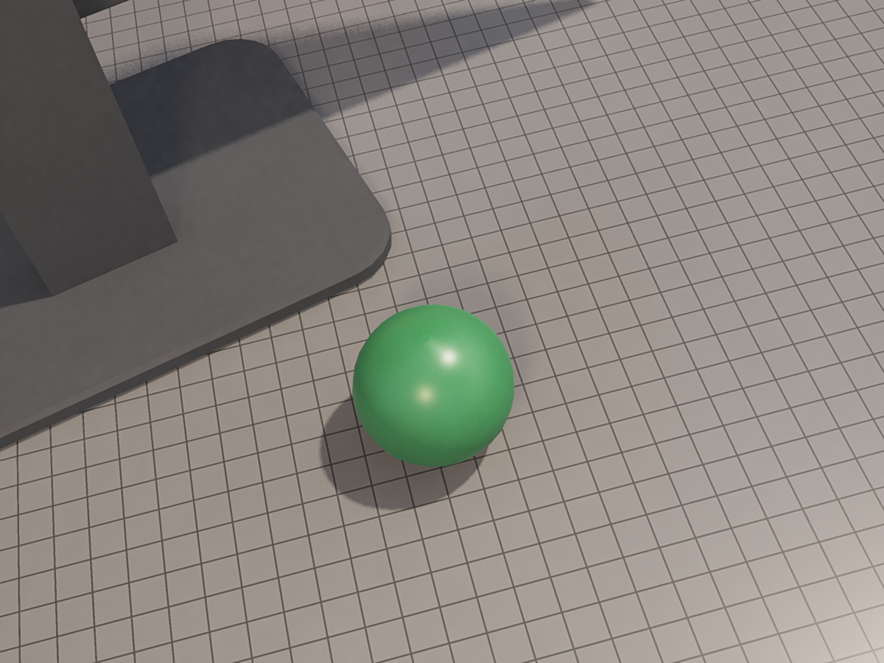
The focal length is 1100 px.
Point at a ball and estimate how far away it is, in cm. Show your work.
Location: (433, 385)
Opposite edges: (433, 304), (433, 466)
Size in pixels = 466 - 304 = 162 px
Real size: about 5.5 cm
Distance from the camera = focal length * real size / size in pixels = 1100 * 5.5 / 162 = 37.3 cm
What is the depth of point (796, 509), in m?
0.375
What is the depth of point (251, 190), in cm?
47.4
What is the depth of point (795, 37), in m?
0.514
